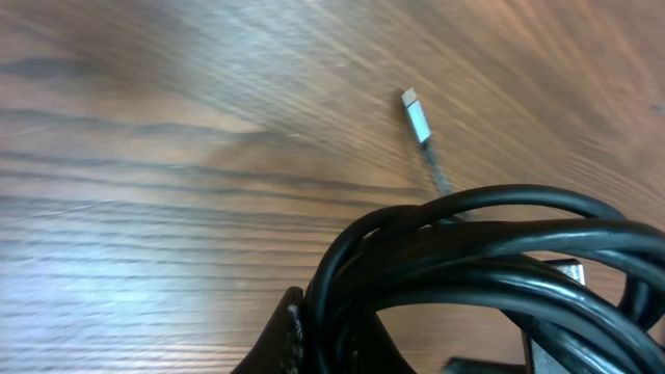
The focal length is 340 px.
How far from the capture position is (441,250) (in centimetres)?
7.7

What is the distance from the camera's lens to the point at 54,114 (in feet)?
0.401

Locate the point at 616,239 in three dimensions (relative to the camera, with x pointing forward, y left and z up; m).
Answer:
(0.078, -0.066, -0.012)

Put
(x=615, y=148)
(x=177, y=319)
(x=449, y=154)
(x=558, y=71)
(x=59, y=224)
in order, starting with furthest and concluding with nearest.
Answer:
(x=615, y=148) > (x=558, y=71) > (x=449, y=154) > (x=177, y=319) > (x=59, y=224)

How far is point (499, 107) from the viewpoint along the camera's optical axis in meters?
0.223

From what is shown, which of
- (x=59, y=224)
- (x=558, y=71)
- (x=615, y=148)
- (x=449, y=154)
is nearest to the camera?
(x=59, y=224)

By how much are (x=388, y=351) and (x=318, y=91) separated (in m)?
0.130

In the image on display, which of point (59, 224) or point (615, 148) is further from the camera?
point (615, 148)

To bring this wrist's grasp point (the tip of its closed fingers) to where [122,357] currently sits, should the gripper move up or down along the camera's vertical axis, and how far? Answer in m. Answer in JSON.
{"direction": "down", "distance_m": 0.049}

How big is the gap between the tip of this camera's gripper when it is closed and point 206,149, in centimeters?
9.3

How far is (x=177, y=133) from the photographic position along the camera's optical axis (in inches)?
5.61

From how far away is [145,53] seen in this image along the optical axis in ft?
0.423

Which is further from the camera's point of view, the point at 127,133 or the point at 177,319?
the point at 177,319

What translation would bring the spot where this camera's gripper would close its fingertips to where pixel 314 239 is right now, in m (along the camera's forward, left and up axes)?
(0.095, 0.010, 0.005)

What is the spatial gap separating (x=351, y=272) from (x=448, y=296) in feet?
0.076

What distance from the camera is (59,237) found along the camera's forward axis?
5.33 inches

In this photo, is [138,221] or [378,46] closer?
[138,221]

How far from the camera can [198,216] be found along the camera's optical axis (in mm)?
158

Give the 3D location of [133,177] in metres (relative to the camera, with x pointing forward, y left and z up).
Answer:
(0.140, 0.084, 0.004)

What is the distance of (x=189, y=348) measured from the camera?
0.583 feet

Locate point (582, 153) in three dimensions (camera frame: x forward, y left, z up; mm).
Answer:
(284, -211, 29)

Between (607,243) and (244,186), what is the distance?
0.137 m

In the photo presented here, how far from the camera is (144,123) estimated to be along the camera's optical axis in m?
0.136

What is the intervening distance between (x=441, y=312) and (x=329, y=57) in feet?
0.690

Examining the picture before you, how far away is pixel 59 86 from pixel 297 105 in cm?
9.2

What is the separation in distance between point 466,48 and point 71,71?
191mm

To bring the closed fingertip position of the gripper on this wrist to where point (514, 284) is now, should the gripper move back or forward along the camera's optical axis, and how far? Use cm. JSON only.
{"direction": "back", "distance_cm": 1.7}
